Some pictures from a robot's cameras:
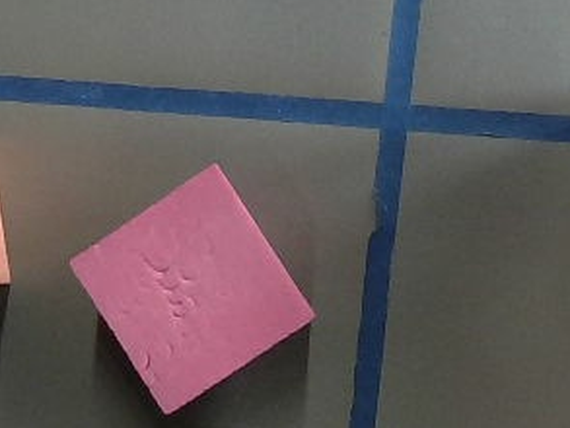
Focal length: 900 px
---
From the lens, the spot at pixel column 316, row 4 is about 35.7 centimeters away.
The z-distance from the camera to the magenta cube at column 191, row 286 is 29.5 centimeters.
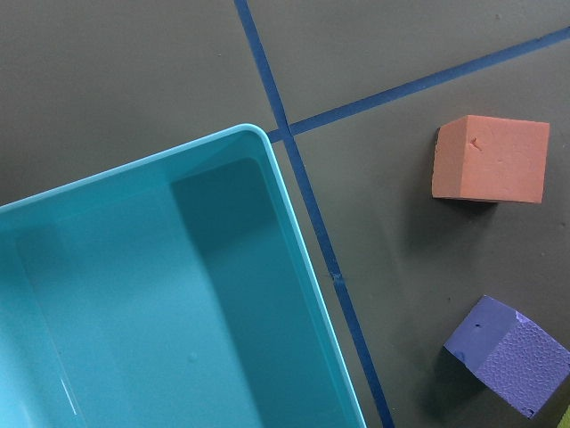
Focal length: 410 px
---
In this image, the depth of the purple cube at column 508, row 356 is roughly 31.5 centimeters.
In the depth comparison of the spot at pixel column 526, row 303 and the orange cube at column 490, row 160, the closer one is the orange cube at column 490, row 160.
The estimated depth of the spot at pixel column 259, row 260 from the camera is 36.0 centimeters.
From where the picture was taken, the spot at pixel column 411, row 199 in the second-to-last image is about 35.3 centimeters away.
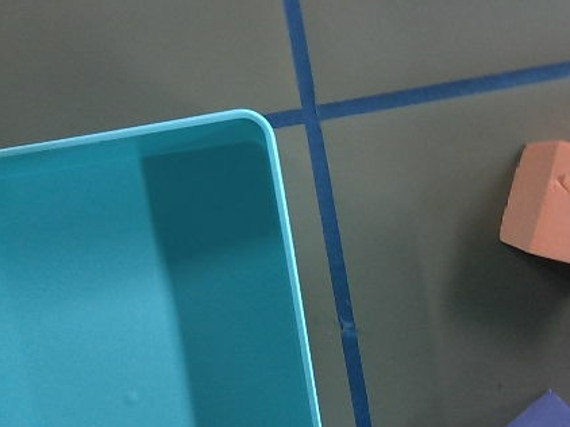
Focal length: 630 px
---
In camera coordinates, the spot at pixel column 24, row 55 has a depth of 39.2 centimeters.
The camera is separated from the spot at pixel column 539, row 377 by 39.9 centimeters.
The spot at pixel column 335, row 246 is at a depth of 39.6 centimeters.
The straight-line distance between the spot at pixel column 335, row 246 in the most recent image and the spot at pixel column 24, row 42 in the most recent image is 23.2 centimeters.
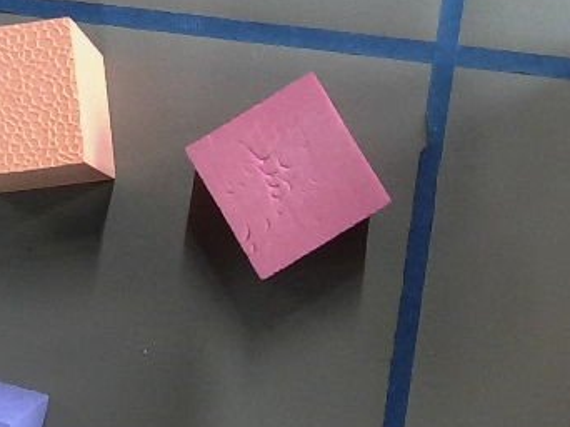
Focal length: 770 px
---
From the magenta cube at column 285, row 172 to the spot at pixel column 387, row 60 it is 9.4 centimeters.
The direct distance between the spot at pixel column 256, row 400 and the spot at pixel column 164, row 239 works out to 8.7 centimeters.
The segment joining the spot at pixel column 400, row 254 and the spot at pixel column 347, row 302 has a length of 3.3 centimeters.
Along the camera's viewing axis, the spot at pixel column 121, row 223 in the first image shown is 35.3 centimeters out.
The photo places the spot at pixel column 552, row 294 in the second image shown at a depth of 37.4 centimeters.
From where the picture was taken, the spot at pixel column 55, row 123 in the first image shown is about 35.5 centimeters away.
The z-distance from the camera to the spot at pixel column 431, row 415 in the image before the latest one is 40.4 centimeters.
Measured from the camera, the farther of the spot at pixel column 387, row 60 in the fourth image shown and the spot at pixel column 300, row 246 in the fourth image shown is the spot at pixel column 387, row 60 in the fourth image shown.
